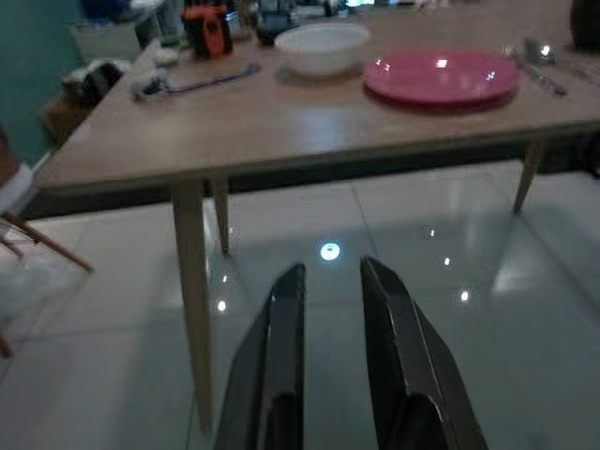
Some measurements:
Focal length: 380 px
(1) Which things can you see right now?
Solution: I see a wooden table, a pink plate, a white bowl, metal cutlery, an orange and black object, a tiled floor and gripper fingers.
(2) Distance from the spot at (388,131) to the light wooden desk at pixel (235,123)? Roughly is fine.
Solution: 20 centimetres
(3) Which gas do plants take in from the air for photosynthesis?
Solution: Carbon dioxide
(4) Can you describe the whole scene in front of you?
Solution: A light wooden table with tapered legs stands on a shiny tiled floor, with a pink plate, a white bowl, cutlery and some other items on top. Two dark gripper fingers reach in from the bottom of the view. Bright lights are reflected in the floor, and the picture is a little blurry.
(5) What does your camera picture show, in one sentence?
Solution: It shows my dark gripper fingers in front of a wooden table that holds a pink plate, a white bowl and a few other things.
